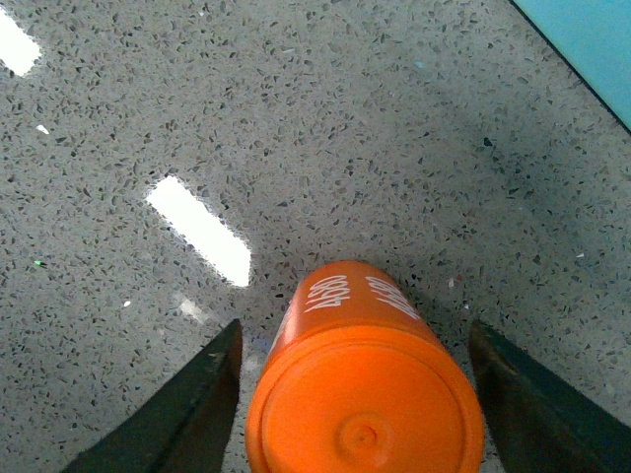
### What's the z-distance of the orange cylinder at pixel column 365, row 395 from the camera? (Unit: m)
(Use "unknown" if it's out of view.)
0.071 metres

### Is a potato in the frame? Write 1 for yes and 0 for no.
0

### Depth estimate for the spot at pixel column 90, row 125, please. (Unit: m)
0.147 metres

